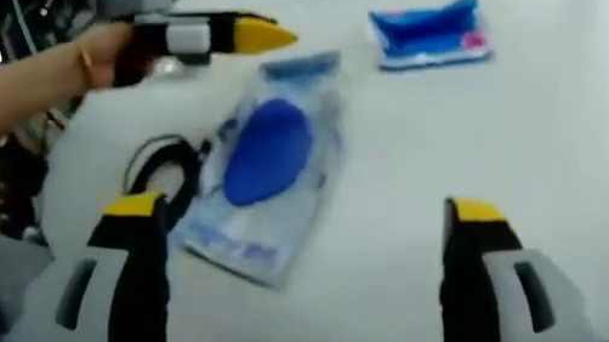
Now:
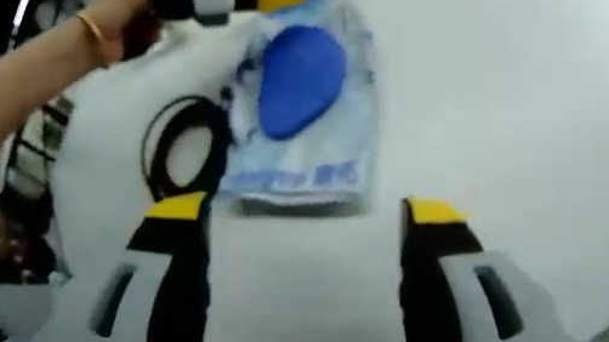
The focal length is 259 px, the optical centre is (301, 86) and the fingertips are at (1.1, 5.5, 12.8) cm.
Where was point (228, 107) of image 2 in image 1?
[203, 159]
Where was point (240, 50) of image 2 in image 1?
[230, 106]
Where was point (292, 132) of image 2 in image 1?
[245, 203]
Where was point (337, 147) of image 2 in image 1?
[272, 231]
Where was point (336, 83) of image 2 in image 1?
[293, 172]
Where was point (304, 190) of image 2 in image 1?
[234, 257]
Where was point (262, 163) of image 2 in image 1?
[212, 219]
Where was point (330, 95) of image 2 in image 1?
[285, 181]
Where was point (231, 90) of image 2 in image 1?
[210, 144]
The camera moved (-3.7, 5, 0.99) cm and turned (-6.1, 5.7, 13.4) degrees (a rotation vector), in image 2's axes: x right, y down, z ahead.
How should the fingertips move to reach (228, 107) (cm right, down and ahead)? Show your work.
Match in image 1: (203, 159)
Lens distortion: too large to triangulate
Estimated depth ≈ 21.7 cm
Right of the camera ≈ -6.3 cm
Down from the camera ≈ 1.8 cm
Offset = (right, down, depth) - fingertips = (-6.3, 1.8, 21.7) - (1.1, 5.5, 12.8) = (-7.4, -3.7, 8.9) cm
Is that point where the fingertips would close? no
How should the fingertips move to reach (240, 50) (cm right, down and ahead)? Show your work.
Match in image 1: (230, 106)
Lens distortion: small
With the camera's turn undone = (230, 106) rotated by (6.1, -5.7, -13.4) degrees = (206, 98)
Shift in y = 98 - 50 = 48 px
Pixels from centre = 98 - 86 = 12 px
Depth = (focal length · move down - pixels from centre · move ahead) / shift = (259 · 5 - 12 · 0.99) / 48 = (1295 - 11.88) / 48 = 1283.12 / 48 = 26.7 cm
Right of the camera ≈ -6.5 cm
Down from the camera ≈ -3.8 cm
Offset = (right, down, depth) - fingertips = (-6.5, -3.8, 26.7) - (1.1, 5.5, 12.8) = (-7.6, -9.3, 13.9) cm
Is that point where the fingertips would close? no
